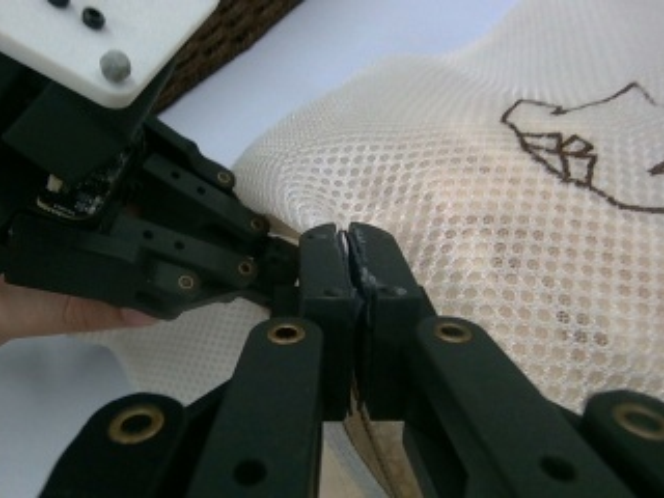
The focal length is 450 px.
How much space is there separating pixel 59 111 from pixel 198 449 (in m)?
0.084

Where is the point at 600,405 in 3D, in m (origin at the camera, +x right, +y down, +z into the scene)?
(0.034, 0.020, 0.059)

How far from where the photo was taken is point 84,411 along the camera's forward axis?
232mm

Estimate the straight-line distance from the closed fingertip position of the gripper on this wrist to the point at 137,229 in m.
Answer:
0.072

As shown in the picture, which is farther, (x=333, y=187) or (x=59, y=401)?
(x=59, y=401)

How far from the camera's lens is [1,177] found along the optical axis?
11.8 cm

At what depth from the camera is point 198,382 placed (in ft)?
0.711

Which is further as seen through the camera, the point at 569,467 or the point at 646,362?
the point at 646,362

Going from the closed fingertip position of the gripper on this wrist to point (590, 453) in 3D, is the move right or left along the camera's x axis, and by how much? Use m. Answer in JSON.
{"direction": "right", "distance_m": 0.023}

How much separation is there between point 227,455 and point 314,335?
0.085ft

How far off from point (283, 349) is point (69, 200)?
92 millimetres

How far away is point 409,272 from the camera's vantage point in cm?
8.9

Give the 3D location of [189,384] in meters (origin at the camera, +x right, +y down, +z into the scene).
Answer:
(-0.070, 0.066, 0.218)

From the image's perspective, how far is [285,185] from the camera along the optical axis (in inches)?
6.51

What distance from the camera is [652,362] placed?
134mm

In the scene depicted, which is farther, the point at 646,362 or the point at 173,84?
the point at 173,84

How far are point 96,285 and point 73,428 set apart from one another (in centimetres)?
14.0

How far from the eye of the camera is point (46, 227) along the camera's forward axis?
121 mm

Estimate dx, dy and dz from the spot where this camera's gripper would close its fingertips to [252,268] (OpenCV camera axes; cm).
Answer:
(-3.3, 0.1, 4.5)

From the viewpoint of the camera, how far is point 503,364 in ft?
0.217

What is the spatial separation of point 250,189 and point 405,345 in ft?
0.373

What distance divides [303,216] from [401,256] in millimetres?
69

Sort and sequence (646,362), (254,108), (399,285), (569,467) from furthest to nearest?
(254,108) > (646,362) > (399,285) > (569,467)

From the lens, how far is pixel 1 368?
25.9 cm

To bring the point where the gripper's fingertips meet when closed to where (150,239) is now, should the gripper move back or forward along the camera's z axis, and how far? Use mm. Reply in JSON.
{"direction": "forward", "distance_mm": 28}

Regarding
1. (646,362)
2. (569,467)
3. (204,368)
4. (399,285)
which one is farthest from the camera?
(204,368)

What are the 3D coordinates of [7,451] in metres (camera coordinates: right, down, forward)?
(-0.171, 0.107, 0.231)
